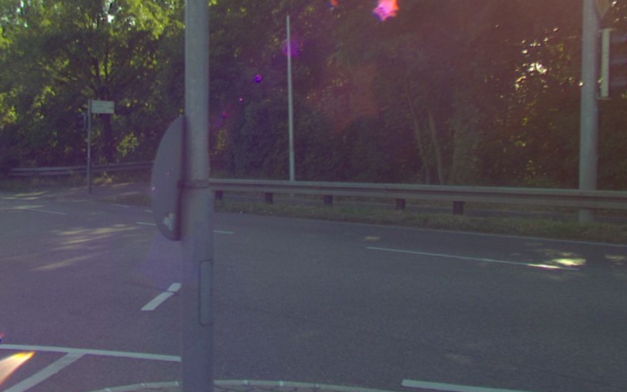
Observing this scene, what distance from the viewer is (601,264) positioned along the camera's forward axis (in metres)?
10.2

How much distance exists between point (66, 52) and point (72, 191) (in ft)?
20.2

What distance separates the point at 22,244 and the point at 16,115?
82.1 ft

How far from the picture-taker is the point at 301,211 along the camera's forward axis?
1752 centimetres

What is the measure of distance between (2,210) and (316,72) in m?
14.1

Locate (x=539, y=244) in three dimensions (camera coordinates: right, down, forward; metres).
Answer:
(3.34, 0.68, 12.25)

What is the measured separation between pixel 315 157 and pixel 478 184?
529cm

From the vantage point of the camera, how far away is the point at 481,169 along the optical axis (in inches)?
768

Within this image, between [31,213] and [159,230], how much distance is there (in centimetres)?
513

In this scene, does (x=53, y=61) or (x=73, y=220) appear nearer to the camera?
(x=73, y=220)

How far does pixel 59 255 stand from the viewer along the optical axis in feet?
33.5

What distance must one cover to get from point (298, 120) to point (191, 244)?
12593mm

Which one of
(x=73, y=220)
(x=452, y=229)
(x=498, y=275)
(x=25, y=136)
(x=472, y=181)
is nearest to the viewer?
(x=498, y=275)

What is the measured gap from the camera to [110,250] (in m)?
10.8

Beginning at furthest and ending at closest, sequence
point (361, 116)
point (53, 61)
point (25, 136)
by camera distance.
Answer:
point (25, 136) > point (53, 61) > point (361, 116)

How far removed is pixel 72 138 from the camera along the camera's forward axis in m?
31.5

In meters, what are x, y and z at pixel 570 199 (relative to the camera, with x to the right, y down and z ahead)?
(4.47, 0.02, 14.45)

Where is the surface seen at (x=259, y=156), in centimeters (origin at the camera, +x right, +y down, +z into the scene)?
(-180, -128, 2473)

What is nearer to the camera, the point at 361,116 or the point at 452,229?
the point at 452,229

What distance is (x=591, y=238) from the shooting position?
13232 millimetres

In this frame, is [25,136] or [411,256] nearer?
[411,256]

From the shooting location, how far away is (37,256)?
10.2 metres

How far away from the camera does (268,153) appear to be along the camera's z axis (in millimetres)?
24650
